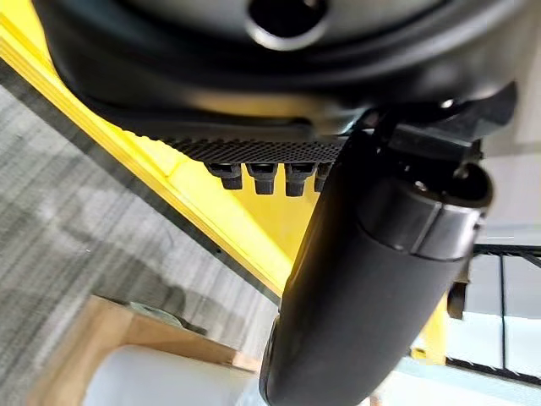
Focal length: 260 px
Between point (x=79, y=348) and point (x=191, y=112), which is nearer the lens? point (x=191, y=112)
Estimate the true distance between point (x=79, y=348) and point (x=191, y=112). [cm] 55.1
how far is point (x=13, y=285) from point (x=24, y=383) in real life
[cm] 16.7
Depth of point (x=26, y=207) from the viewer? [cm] 42.6
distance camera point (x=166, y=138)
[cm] 7.6
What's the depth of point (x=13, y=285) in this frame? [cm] 40.8
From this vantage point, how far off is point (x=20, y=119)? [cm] 41.7
